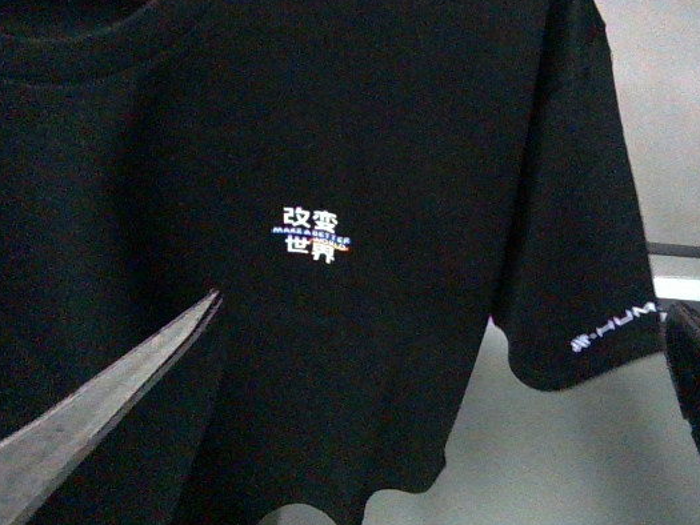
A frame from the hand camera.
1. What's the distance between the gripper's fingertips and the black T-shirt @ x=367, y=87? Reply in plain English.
Estimated at 0.188 meters.
